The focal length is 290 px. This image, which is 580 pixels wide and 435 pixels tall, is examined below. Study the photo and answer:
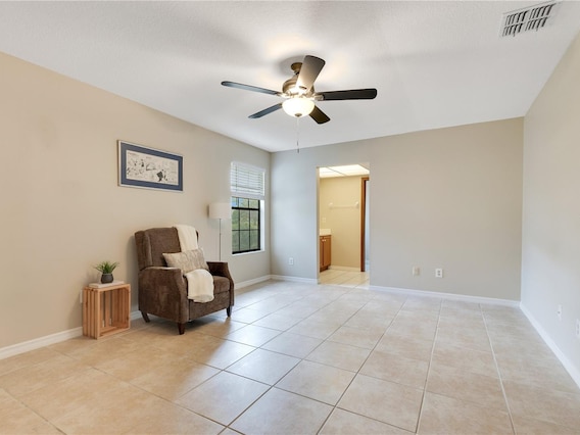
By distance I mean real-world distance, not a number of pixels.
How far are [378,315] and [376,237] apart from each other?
5.14 ft

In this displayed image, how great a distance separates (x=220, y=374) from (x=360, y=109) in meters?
3.21

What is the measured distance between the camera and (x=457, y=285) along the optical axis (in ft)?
13.9

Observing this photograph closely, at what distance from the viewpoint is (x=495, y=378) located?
7.00 feet

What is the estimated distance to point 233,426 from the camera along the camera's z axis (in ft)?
5.38

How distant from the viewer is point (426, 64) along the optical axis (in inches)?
101

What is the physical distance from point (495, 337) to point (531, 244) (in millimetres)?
1270

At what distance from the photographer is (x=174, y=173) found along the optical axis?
3.94 meters

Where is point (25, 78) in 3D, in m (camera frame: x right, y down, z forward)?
(-2.34, -1.23, 2.60)

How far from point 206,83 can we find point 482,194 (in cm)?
388

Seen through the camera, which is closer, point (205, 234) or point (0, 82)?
point (0, 82)

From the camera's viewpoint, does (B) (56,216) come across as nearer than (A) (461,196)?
Yes

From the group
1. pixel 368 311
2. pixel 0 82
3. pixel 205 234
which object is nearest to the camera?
pixel 0 82

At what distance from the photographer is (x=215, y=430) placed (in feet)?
5.28

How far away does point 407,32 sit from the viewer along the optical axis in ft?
6.95

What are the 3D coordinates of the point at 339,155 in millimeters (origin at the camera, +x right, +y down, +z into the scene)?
(885, -1099, 5174)

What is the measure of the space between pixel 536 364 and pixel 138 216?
4.19 metres

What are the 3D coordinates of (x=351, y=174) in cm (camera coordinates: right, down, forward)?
(146, -102, 686)

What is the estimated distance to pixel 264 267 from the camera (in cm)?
574

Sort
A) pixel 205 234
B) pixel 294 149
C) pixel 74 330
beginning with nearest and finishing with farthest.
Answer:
pixel 74 330 → pixel 205 234 → pixel 294 149

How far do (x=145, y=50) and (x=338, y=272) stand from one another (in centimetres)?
555

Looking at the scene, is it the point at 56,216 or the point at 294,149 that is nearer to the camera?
the point at 56,216

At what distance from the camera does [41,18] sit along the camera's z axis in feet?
6.74
